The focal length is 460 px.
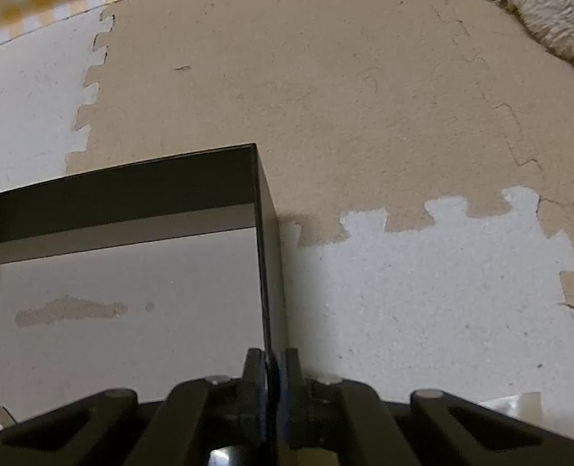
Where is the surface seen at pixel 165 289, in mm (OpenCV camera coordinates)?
(-65, 30, 238)

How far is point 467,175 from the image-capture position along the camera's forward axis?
25.2 cm

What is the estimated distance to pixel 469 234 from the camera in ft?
0.770

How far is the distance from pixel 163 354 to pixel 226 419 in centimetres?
14.0

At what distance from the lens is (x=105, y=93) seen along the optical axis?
1.070 feet

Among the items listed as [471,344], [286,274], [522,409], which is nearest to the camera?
[522,409]

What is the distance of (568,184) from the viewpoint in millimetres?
241

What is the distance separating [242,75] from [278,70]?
0.085 feet

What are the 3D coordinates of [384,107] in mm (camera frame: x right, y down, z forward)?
(62, -80, 283)

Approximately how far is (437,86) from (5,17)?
0.430 meters

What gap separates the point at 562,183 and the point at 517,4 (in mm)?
154

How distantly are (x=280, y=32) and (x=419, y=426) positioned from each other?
1.042 ft

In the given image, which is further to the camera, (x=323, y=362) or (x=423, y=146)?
(x=423, y=146)

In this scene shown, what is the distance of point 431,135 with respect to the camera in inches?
10.56

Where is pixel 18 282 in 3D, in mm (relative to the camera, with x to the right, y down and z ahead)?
(-168, 30, 253)

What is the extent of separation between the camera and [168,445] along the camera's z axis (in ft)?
0.211

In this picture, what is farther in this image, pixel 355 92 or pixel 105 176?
pixel 355 92

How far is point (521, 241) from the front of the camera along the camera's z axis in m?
0.229

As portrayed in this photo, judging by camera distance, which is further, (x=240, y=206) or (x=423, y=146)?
(x=423, y=146)

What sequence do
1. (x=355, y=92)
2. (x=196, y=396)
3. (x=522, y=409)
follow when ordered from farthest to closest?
1. (x=355, y=92)
2. (x=522, y=409)
3. (x=196, y=396)

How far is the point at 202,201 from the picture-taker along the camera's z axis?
8.85 inches

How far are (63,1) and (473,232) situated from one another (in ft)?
1.403

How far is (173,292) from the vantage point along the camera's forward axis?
0.237m
